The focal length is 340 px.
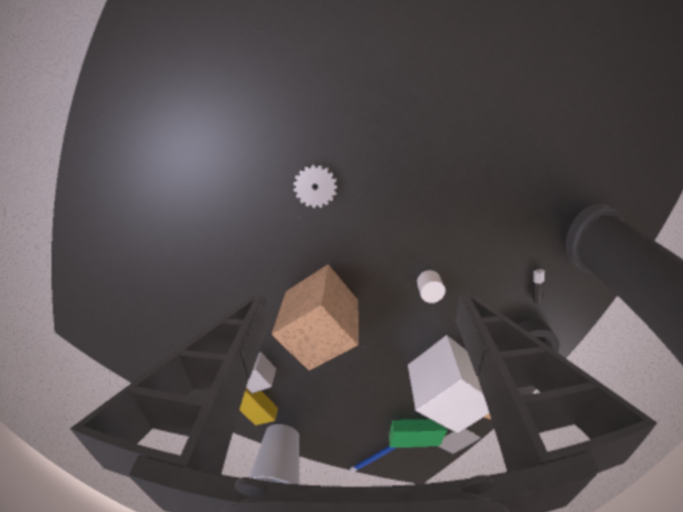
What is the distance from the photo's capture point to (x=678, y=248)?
44.34 inches

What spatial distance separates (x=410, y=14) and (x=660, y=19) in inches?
13.87

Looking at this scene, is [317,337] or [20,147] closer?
[317,337]

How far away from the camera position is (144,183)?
35.2 centimetres

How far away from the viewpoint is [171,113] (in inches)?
12.49

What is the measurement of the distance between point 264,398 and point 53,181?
56.41 inches

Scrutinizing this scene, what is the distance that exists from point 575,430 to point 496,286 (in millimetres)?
2224

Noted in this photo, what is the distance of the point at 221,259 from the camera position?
38.9 centimetres

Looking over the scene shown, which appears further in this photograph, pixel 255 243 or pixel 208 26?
pixel 255 243

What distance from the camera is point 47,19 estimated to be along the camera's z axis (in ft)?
2.655

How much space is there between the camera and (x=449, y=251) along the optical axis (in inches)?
14.66

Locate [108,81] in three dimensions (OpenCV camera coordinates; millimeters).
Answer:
(-277, -197, 299)

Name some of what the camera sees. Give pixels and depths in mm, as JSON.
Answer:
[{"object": "block", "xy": [262, 375], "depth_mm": 424}, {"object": "cap", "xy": [430, 286], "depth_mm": 363}, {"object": "box", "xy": [318, 318], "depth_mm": 317}, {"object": "gear", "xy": [311, 192], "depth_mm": 339}, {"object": "plug", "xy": [538, 286], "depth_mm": 374}]

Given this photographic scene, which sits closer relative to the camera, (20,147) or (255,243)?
(255,243)

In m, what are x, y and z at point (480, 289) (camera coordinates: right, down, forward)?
(0.168, 0.042, 0.392)

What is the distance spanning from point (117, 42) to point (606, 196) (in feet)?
2.025

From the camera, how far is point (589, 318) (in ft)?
1.349

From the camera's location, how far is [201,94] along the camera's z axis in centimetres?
30.9
